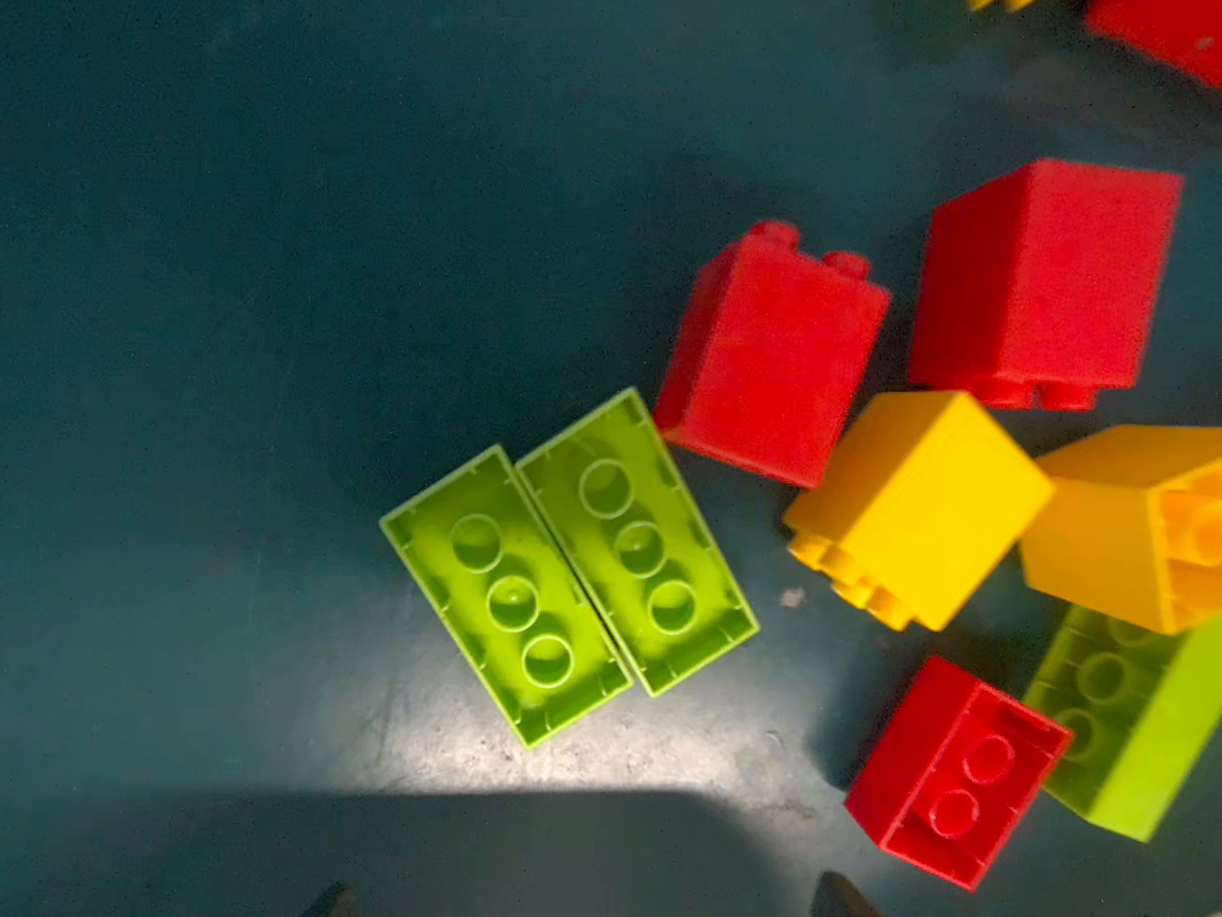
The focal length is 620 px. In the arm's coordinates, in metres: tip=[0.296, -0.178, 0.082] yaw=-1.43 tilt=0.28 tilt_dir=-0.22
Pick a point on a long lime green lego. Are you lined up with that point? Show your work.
Long lime green lego: pixel (603, 476)
Where the gripper would land: (551, 706)
Error right in the picture ≈ 0.012 m
Error up in the picture ≈ 0.054 m
Picture right, in the arm's axes = (cos(yaw), sin(yaw)) = (cos(-1.43), sin(-1.43)) = (0.140, -0.990)
Picture up, in the arm's axes = (-sin(yaw), cos(yaw)) = (0.990, 0.140)
Move = error right × picture right + error up × picture up = 0.012 × (0.140, -0.990) + 0.054 × (0.990, 0.140) = (0.055, -0.004) m
New position = tip + move = (0.296, -0.178) + (0.055, -0.004) = (0.351, -0.182) m
Length of the move = √(0.055² + (-0.004)²) = 0.055 m
Lined up (within 0.02 m)? 0.055 ≥ 0.02, so no
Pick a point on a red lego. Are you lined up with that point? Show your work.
Red lego: pixel (781, 322)
Where the gripper would land: (551, 706)
Error right in the picture ≈ 0.044 m
Error up in the picture ≈ 0.084 m
Picture right, in the arm's axes = (cos(yaw), sin(yaw)) = (cos(-1.43), sin(-1.43)) = (0.140, -0.990)
Picture up, in the arm's axes = (-sin(yaw), cos(yaw)) = (0.990, 0.140)
Move = error right × picture right + error up × picture up = 0.044 × (0.140, -0.990) + 0.084 × (0.990, 0.140) = (0.089, -0.032) m
New position = tip + move = (0.296, -0.178) + (0.089, -0.032) = (0.385, -0.210) m
Length of the move = √(0.089² + (-0.032)²) = 0.095 m
Lined up (within 0.02 m)? 0.095 ≥ 0.02, so no
